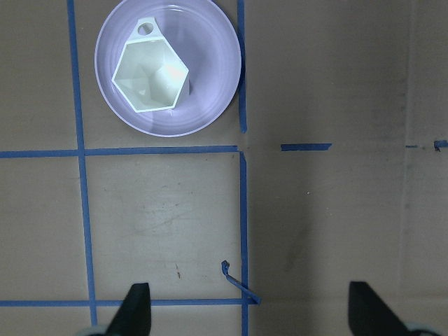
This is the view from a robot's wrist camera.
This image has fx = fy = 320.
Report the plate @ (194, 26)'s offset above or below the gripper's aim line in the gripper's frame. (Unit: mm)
Up: 224 mm.
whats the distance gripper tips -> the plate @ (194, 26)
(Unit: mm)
Roughly 398 mm.
